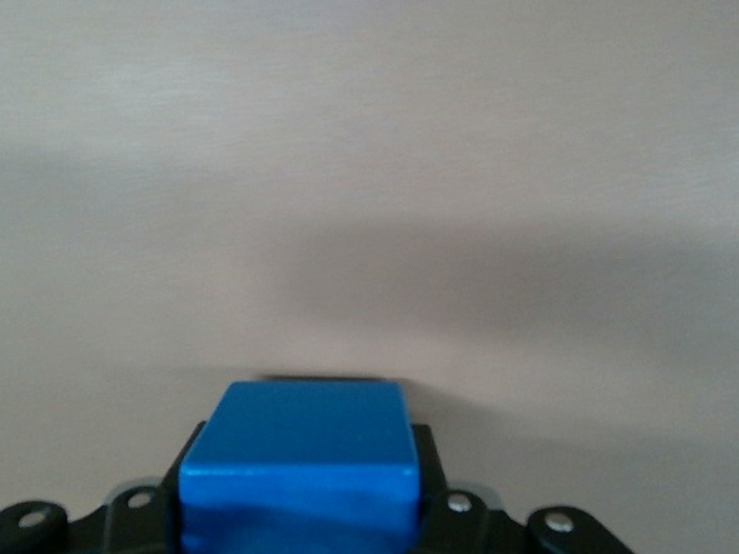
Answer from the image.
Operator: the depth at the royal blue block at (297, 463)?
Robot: 0.114m.
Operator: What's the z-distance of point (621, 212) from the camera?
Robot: 0.150m.
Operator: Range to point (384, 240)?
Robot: 0.157m.
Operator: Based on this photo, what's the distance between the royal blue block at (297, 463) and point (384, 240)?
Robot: 0.067m.
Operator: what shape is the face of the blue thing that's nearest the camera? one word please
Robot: rectangular
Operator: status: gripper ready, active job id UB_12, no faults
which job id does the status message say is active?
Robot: UB_12
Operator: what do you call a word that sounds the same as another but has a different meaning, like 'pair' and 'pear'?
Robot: it's called a homophone.
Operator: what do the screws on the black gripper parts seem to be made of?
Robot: silvery metal
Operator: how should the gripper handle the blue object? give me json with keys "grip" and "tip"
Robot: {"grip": "hold it by two opposite sides", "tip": "keep steady pressure and lower it gently before letting go"}
